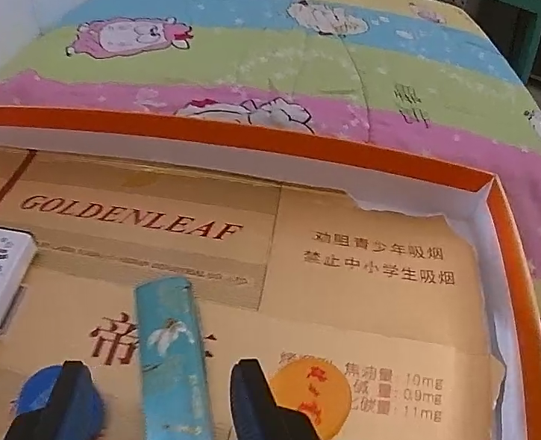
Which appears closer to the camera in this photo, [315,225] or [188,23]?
[315,225]

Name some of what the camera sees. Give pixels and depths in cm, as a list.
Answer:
- teal lighter (175, 391): 14.3 cm
- orange cap (308, 397): 14.6 cm
- cartoon-print cloth (319, 83): 33.9 cm
- shallow orange-rimmed tray (514, 255): 18.8 cm

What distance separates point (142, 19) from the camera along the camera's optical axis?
42.5cm

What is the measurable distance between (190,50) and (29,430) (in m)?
0.347

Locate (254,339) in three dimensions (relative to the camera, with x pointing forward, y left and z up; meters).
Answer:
(0.172, 0.005, -0.046)

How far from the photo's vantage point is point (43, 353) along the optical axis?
0.157m

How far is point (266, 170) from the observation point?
0.240 metres

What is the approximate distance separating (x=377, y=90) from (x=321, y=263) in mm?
192

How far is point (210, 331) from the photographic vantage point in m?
0.172

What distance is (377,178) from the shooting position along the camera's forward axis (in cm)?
23.3

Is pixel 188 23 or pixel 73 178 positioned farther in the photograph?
pixel 188 23

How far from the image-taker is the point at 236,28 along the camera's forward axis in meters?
0.413

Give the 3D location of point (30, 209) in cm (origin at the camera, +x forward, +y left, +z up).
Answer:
(21.3, 12.3, 0.7)

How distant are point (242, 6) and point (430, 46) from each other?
203 millimetres

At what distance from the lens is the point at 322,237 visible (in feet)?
0.715

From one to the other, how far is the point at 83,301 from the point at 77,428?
92 millimetres

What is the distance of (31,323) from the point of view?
16.5 cm

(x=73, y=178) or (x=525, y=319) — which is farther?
(x=73, y=178)
